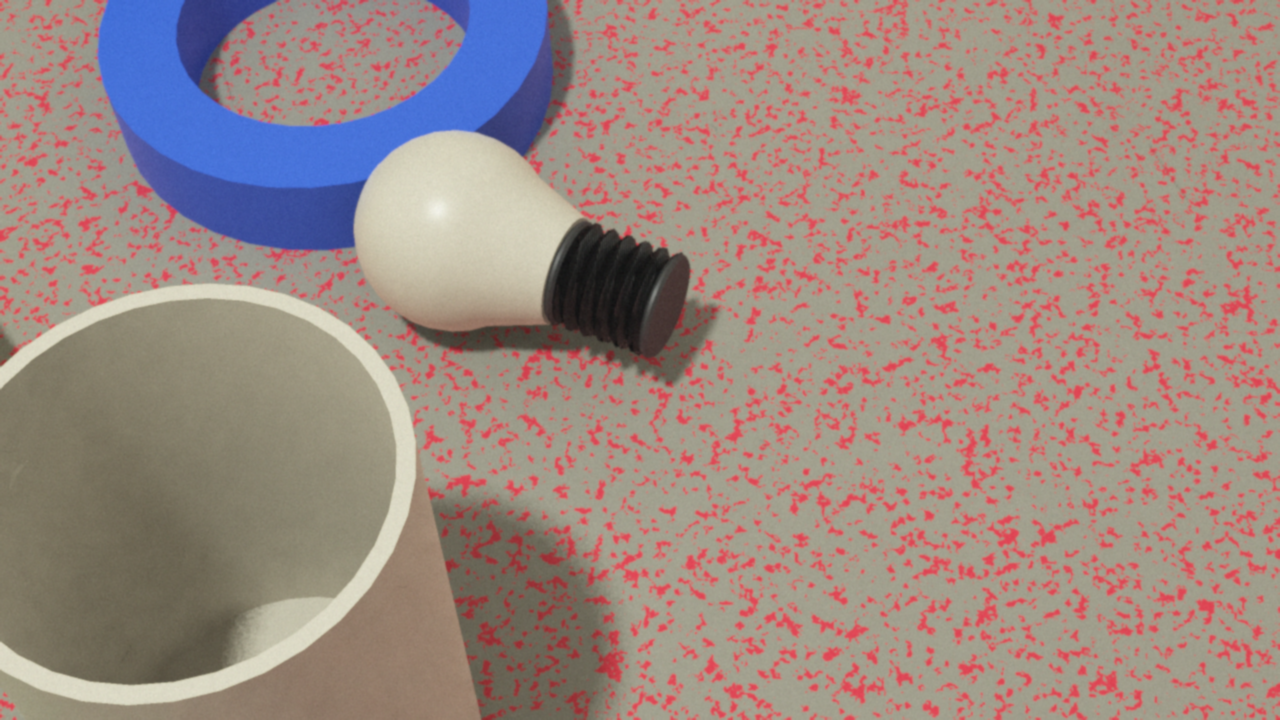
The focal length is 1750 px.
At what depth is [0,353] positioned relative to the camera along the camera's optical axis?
1.392ft

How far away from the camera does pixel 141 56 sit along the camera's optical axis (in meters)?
0.447

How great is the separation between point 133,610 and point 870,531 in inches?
6.23

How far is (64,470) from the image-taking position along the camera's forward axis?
1.009 feet

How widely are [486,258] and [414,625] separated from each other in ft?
0.413

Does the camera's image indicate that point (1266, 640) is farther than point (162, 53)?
No

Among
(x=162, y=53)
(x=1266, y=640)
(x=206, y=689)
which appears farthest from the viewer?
(x=162, y=53)

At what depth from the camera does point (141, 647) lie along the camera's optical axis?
1.172ft

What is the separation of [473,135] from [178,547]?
11.8cm

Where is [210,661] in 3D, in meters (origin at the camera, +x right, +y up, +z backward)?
(-0.091, -0.064, -0.372)

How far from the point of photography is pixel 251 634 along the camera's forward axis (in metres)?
0.375

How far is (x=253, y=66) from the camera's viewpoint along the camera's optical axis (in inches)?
18.82

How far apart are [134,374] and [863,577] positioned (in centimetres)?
16.5

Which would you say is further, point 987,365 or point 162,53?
point 162,53

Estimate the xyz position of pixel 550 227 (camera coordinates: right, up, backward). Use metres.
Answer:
(-0.020, 0.030, -0.394)

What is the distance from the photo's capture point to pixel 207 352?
305 millimetres

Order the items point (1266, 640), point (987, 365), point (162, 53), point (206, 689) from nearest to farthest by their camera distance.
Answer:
point (206, 689) → point (1266, 640) → point (987, 365) → point (162, 53)

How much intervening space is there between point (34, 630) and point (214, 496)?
0.046 metres

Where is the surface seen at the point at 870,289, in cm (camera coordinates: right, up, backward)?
(5.6, 1.7, -43.0)

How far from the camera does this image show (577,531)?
1.287 ft

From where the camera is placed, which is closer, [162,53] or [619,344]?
[619,344]

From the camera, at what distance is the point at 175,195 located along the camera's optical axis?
44.1 centimetres

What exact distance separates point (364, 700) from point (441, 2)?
258 millimetres
